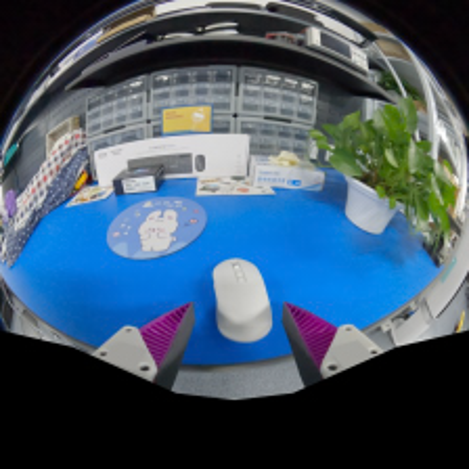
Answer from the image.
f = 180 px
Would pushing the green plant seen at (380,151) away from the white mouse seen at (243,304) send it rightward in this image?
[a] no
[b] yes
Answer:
[b]
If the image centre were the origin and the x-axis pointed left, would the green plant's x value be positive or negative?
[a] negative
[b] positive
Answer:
[a]
